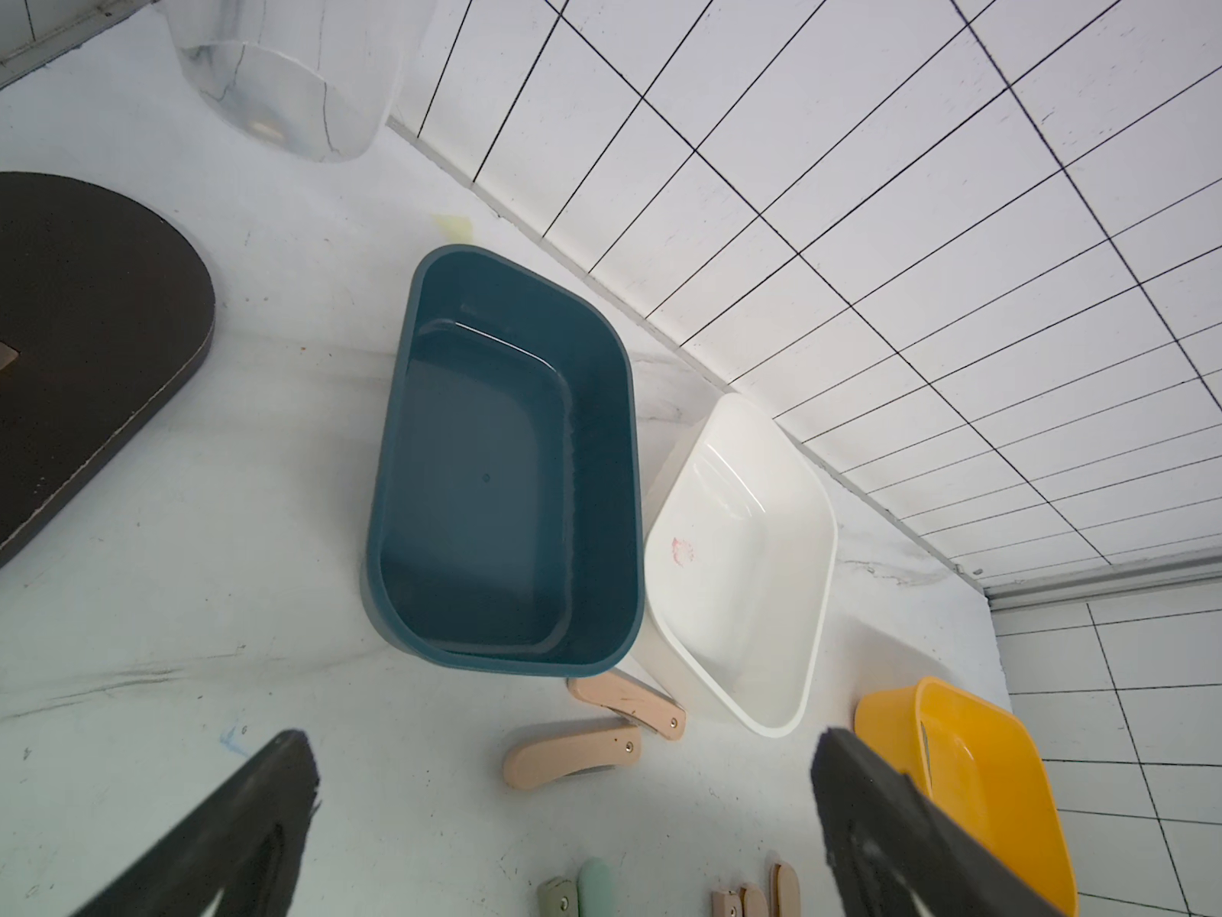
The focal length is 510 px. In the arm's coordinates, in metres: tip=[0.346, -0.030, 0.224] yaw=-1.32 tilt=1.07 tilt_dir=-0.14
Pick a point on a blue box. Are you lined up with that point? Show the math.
Blue box: at (508, 476)
Going straight down, the gripper lands at: (304, 749)
Gap right in the image ≈ 0.101 m
Gap up in the image ≈ 0.159 m
Image right, in the arm's axes = (cos(yaw), sin(yaw)) = (cos(-1.32), sin(-1.32)) = (0.248, -0.969)
Image up, in the arm's axes = (-sin(yaw), cos(yaw)) = (0.969, 0.248)
Move = gap right × image right + gap up × image up = 0.101 × (0.248, -0.969) + 0.159 × (0.969, 0.248) = (0.179, -0.058) m
Goal = tip + move = (0.346, -0.030) + (0.179, -0.058) = (0.525, -0.088) m
Length of the move = √(0.179² + (-0.058)²) = 0.188 m
Lined up (within 0.02 m)? 0.188 ≥ 0.02, so no
